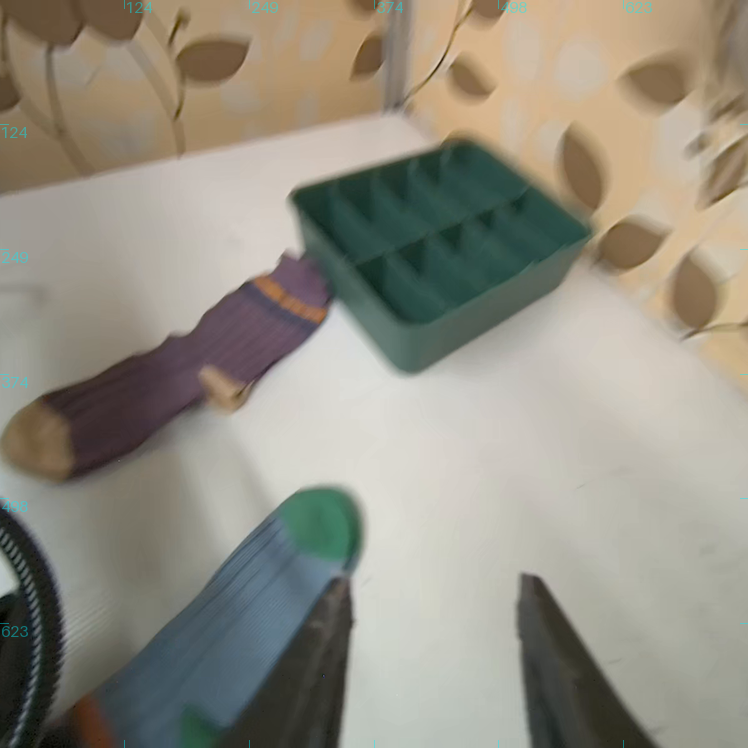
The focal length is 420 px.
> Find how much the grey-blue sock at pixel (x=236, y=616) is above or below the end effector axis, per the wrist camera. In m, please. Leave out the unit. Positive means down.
+0.204
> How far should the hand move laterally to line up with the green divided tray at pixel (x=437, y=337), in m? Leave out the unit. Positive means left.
-0.008
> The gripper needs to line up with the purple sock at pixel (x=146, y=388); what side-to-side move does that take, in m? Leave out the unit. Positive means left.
+0.261
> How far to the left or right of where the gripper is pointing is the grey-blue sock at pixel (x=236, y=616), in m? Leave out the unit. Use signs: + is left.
+0.142
